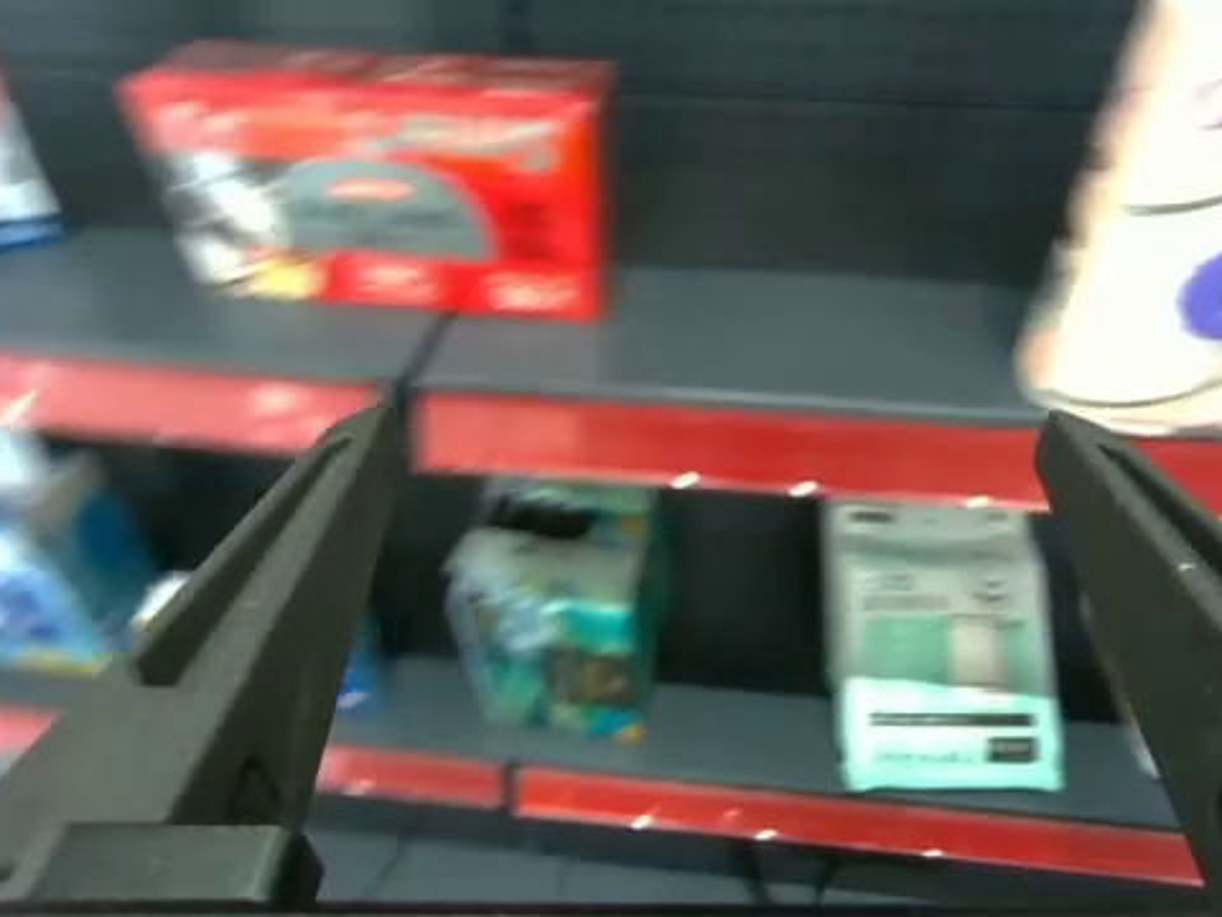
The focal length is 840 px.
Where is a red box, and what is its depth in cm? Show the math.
Position in the image: (383, 179)
Opposite edges: (157, 167), (599, 191)
Span in pixels = sqrt((599 - 157)^2 + (191 - 167)^2) = 443 px
True span: about 23.4 cm
Distance = focal length * true span / span in pixels = 840 * 23.4 / 443 = 44.4 cm
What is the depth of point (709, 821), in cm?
67.9
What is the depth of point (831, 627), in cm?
73.6
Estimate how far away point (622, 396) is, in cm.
42.1
